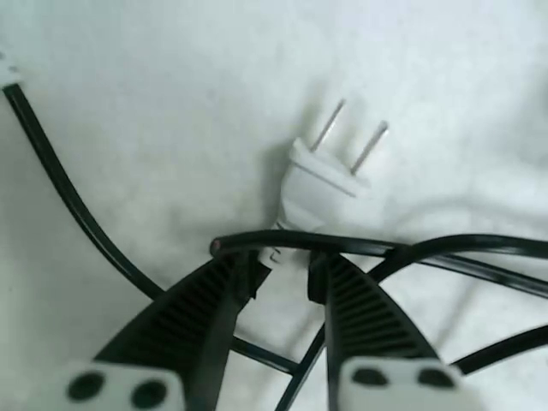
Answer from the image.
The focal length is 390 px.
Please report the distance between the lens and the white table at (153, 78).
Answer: 10cm
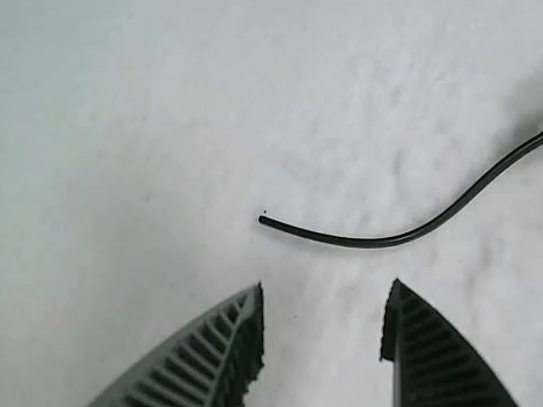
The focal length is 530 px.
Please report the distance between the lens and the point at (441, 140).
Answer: 19cm
